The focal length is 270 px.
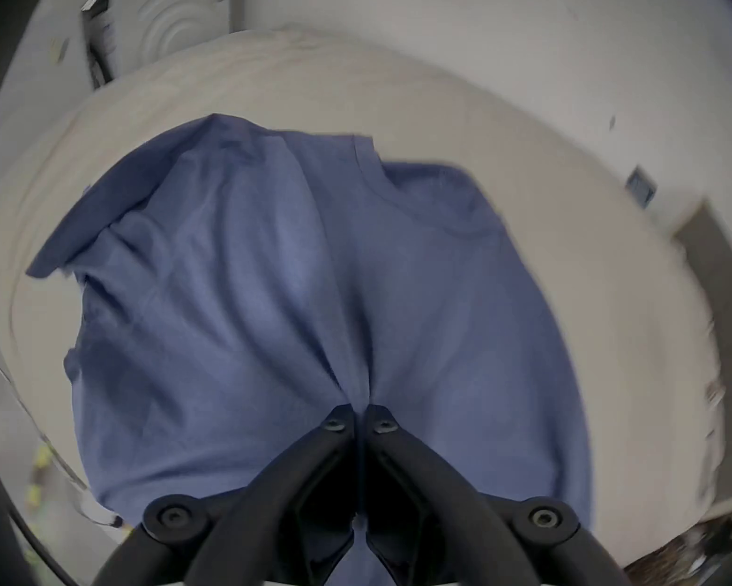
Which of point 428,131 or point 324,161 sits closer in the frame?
point 324,161

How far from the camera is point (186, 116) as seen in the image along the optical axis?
0.231m

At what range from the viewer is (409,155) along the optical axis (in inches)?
10.37

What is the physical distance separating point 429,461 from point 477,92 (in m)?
0.891

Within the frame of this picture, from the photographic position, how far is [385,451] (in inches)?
2.88

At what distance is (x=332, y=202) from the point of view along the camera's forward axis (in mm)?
193

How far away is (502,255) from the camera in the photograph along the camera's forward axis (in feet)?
0.695

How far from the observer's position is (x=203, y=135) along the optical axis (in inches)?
7.57

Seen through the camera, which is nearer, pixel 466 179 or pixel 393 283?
pixel 393 283

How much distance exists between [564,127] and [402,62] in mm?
671

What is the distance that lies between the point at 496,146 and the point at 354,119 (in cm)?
23.7

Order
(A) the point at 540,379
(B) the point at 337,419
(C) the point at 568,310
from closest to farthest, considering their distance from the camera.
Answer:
1. (B) the point at 337,419
2. (A) the point at 540,379
3. (C) the point at 568,310

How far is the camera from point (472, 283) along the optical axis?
187 mm

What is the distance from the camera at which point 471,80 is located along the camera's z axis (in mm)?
719

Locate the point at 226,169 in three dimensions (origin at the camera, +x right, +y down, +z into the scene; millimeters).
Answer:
(-113, -101, 181)

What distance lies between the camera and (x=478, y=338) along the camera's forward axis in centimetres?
16.8

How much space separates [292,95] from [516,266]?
35.0cm

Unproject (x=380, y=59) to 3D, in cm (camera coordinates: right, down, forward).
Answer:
(4.1, -61.1, 51.9)

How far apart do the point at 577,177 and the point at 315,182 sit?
0.605 metres

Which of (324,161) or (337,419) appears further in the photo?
(324,161)

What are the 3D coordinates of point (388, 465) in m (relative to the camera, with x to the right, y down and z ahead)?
(0.007, 0.052, 0.069)

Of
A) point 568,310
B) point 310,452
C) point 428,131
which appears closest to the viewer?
point 310,452

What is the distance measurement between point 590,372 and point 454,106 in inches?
19.20
